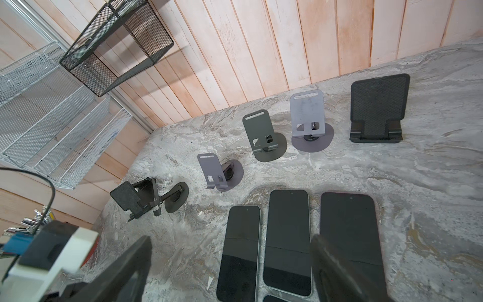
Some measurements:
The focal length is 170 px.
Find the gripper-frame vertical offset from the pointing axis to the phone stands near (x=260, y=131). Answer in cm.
Go 4.3 centimetres down.
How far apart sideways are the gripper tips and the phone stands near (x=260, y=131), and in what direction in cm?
Maybe 6.0 centimetres right.
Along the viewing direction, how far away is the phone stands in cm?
Approximately 36.6 centimetres.
